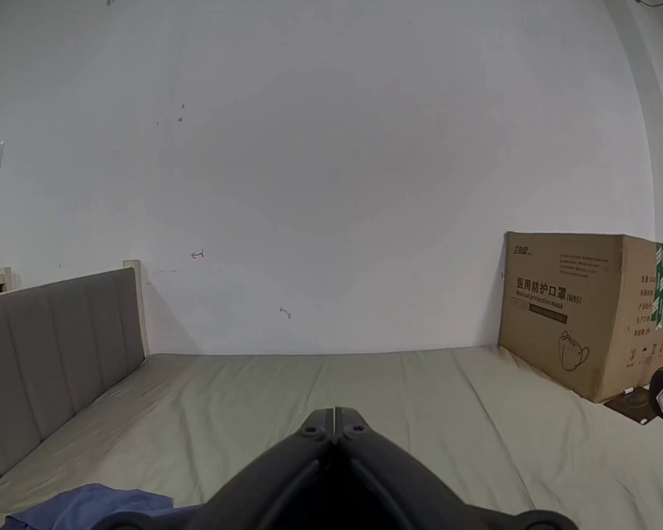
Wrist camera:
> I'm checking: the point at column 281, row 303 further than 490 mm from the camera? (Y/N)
Y
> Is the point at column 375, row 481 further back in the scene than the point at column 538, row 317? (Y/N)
N
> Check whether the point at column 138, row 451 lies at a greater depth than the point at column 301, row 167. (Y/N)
N
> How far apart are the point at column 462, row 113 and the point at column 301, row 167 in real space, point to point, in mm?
710 mm
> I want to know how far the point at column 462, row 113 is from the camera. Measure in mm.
1104 mm
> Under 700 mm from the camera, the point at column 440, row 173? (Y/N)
N
